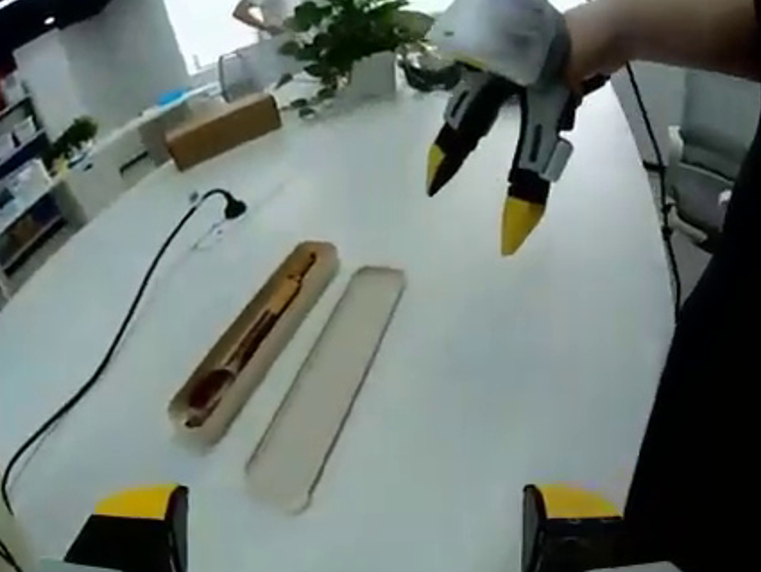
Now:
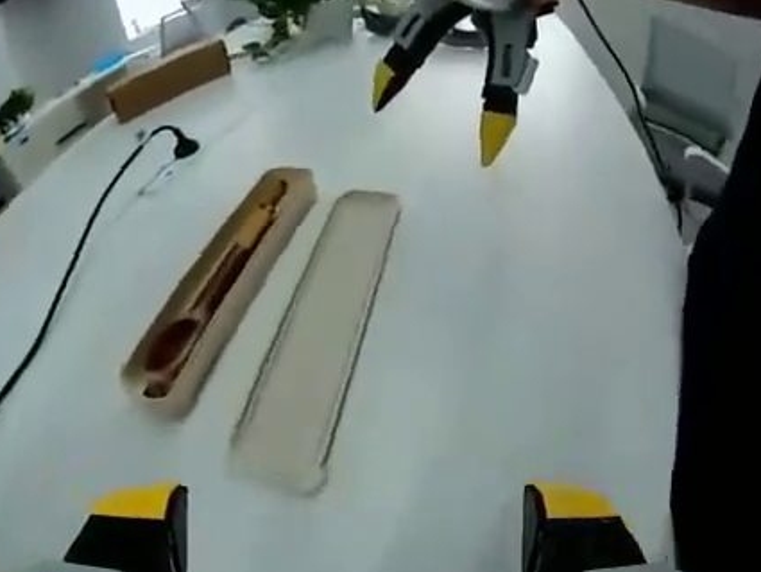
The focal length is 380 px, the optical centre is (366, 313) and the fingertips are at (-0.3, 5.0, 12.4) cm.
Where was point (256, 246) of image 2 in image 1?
[284, 312]
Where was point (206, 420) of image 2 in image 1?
[229, 449]
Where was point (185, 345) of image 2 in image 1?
[219, 389]
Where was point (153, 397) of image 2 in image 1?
[191, 427]
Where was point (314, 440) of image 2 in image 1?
[308, 471]
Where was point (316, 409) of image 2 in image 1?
[313, 445]
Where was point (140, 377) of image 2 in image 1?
[183, 411]
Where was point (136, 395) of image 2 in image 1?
[179, 425]
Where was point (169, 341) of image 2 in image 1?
[208, 385]
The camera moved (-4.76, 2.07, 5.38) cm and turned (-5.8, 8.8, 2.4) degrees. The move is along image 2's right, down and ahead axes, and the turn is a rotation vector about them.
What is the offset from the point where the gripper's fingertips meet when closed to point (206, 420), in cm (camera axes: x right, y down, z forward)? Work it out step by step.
Same point in image 1: (229, 449)
Lens distortion: large, but it mostly cancels out here
Corrected for the turn = (229, 449) rotated by (5.8, -8.8, -2.4) degrees = (170, 422)
Parallax in x = 170 - 206 = -36 px
Pixels from centre = 170 - 366 = -196 px
Depth = (focal length · move right - pixels from centre · move ahead) / parallax = (380 · (-4.76) - (-196) · 5.38) / (-36) = (-1808.8 - (-1054.48)) / (-36) = -754.32 / (-36) = 21.0 cm
Right of the camera ≈ -9.7 cm
Down from the camera ≈ 6.5 cm
From the fingertips = (right, down, depth) - fingertips = (-9.7, 6.5, 21.0) - (-0.3, 5.0, 12.4) = (-9.4, 1.5, 8.6) cm
Would the fingertips close on that exact spot? no
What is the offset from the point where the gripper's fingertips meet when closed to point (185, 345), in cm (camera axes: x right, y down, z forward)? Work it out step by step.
Same point in image 1: (219, 389)
Lens distortion: too large to triangulate
Depth by eye ≈ 22.7 cm
Right of the camera ≈ -11.8 cm
Down from the camera ≈ 2.1 cm
From the fingertips = (right, down, depth) - fingertips = (-11.8, 2.1, 22.7) - (-0.3, 5.0, 12.4) = (-11.5, -2.9, 10.3) cm
Would the fingertips close on that exact spot? no
